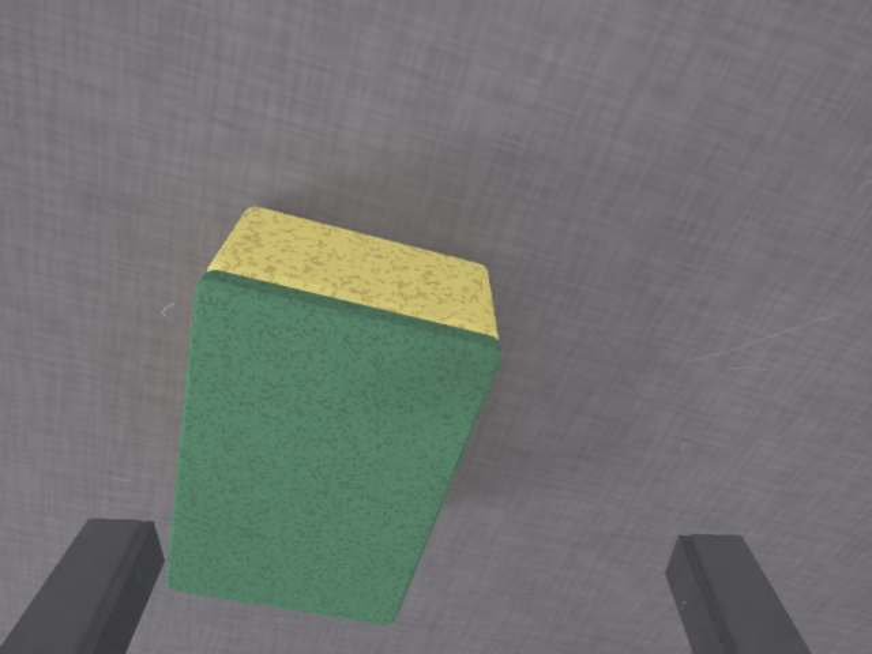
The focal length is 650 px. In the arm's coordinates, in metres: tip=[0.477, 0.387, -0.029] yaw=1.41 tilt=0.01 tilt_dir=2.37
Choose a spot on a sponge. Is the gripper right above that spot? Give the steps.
Sponge: pixel (324, 414)
Where the gripper would land: (419, 441)
Offset right in the image ≈ -0.018 m
Offset up in the image ≈ 0.006 m
Image right, in the arm's axes = (cos(yaw), sin(yaw)) = (cos(1.41), sin(1.41)) = (0.160, 0.987)
Image up, in the arm's axes = (-sin(yaw), cos(yaw)) = (-0.987, 0.160)
Move = offset right × image right + offset up × image up = -0.018 × (0.160, 0.987) + 0.006 × (-0.987, 0.160) = (-0.009, -0.017) m
Target = tip + move = (0.477, 0.387) + (-0.009, -0.017) = (0.468, 0.370) m
Distance to move = √((-0.009)² + (-0.017)²) = 0.019 m
Lined up (within 0.02 m)? 0.019 < 0.02, so yes
